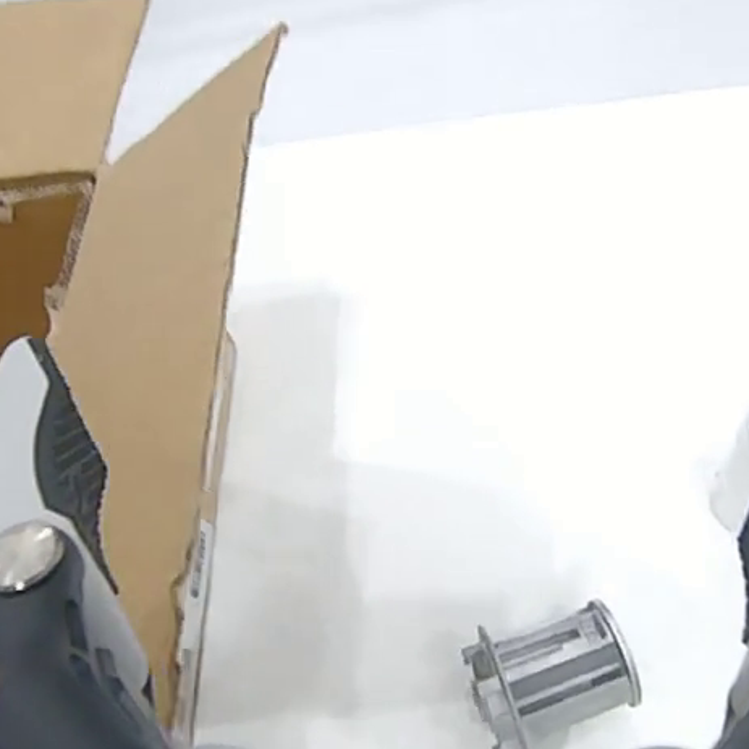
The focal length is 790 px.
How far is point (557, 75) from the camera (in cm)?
142.9
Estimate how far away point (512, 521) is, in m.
0.39
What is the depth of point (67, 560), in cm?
8.2
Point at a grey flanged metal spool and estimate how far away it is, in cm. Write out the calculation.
Location: (558, 672)
Edges: (475, 709), (625, 647)
Span in the image = √((625 - 475)² + (709 - 647)²) = 162 px
Physical span ≈ 6.8 cm
Distance = focal length · physical span / span in the image = 790 · 6.8 / 162 = 33.2 cm
